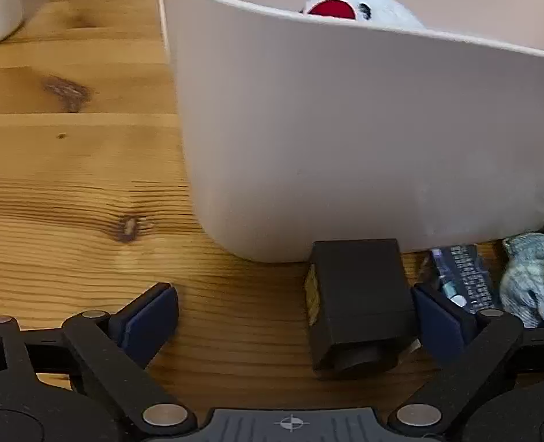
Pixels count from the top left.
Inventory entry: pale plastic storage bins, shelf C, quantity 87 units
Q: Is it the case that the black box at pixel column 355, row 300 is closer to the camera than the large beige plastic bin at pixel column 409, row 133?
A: No
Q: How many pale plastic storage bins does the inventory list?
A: 87 units
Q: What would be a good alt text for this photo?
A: A robot gripper reaches around a small dark box beside a large pale bin on a wooden table.
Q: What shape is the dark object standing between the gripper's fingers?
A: a rectangular box
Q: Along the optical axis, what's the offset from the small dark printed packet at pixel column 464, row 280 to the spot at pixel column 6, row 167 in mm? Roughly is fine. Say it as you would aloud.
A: Thirty-seven millimetres
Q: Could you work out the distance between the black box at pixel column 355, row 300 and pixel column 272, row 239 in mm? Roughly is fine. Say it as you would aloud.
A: Thirty-eight millimetres
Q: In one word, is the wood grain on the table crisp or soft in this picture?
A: Soft
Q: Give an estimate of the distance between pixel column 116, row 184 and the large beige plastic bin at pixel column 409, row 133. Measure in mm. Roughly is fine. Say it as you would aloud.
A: One hundred forty-three millimetres
